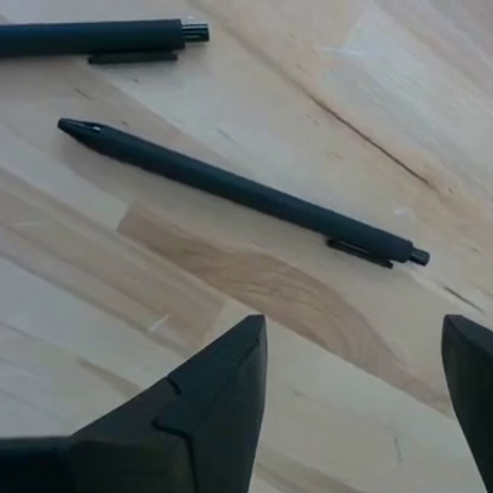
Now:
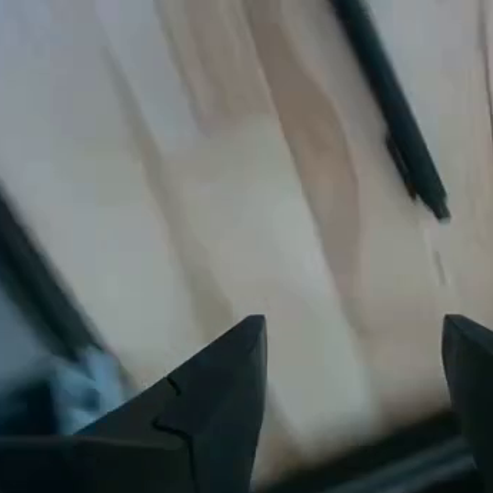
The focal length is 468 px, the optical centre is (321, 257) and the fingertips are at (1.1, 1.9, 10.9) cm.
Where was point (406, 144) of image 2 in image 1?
[346, 233]
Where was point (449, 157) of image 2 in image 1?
[389, 214]
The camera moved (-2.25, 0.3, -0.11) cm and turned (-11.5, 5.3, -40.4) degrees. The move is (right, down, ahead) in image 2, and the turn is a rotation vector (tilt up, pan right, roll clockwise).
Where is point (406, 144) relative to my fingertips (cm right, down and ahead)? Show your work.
Same point in image 1: (346, 233)
Lens distortion: small
Corrected for the turn = (346, 233) rotated by (11.5, -5.3, 40.4) degrees = (348, 152)
Disparity in x = 348 - 406 = -58 px
Pixels from centre = 348 - 321 = 27 px
Depth = (focal length * move right - pixels from centre * move ahead) / disparity = (468 * (-2.25) - 27 * (-0.11)) / (-58) = (-1053 - (-2.97)) / (-58) = -1050.03 / (-58) = 18.1 cm
Right of the camera = (x - centre x) * depth / focal length = (406 - 321) * 18.1 / 468 = 3.3 cm
Down from the camera = (y - centre y) * depth / focal length = (144 - 257) * 18.1 / 468 = -4.4 cm
From the fingertips = (right, down, depth) - fingertips = (3.3, -4.4, 18.1) - (1.1, 1.9, 10.9) = (2.2, -6.3, 7.2) cm
Would the fingertips close on that exact spot? no
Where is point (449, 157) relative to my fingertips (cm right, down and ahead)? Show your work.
Same point in image 1: (389, 214)
Lens distortion: small
Corrected for the turn = (389, 214) rotated by (11.5, -5.3, 40.4) degrees = (394, 167)
Disparity in x = 394 - 449 = -55 px
Pixels from centre = 394 - 321 = 73 px
Depth = (focal length * move right - pixels from centre * move ahead) / disparity = (468 * (-2.25) - 73 * (-0.11)) / (-55) = (-1053 - (-8.03)) / (-55) = -1044.97 / (-55) = 19.0 cm
Right of the camera = (x - centre x) * depth / focal length = (449 - 321) * 19.0 / 468 = 5.2 cm
Down from the camera = (y - centre y) * depth / focal length = (157 - 257) * 19.0 / 468 = -4.1 cm
From the fingertips = (right, down, depth) - fingertips = (5.2, -4.1, 19.0) - (1.1, 1.9, 10.9) = (4.1, -6.0, 8.1) cm
Would the fingertips close on that exact spot? no
